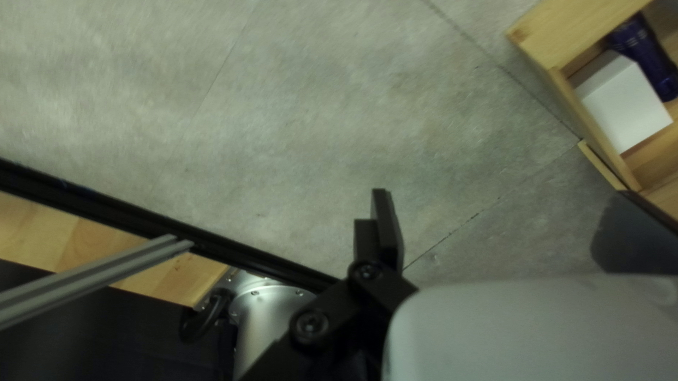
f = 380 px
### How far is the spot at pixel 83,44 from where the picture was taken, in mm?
264 mm.

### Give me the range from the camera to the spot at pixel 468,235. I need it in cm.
44.9 cm.

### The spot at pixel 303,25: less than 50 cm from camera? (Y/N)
Y.

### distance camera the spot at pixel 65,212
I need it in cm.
37.2 cm.

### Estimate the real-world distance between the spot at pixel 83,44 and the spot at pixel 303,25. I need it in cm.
15.5 cm.

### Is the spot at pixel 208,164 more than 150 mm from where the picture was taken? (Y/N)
Y.

